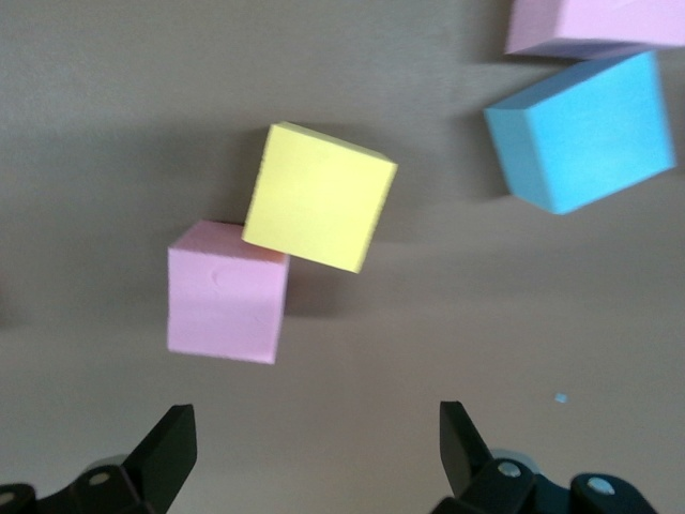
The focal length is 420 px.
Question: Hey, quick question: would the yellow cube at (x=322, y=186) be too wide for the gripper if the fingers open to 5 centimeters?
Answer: Yep

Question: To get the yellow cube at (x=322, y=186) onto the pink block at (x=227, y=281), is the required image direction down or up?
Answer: Down

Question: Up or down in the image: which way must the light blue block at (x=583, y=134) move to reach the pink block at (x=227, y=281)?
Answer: Down

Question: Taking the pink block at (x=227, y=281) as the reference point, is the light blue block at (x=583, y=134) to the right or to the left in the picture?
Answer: Right

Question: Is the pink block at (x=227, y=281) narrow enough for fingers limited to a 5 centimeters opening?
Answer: Nope

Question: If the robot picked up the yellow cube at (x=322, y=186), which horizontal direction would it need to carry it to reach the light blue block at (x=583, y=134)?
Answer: Right

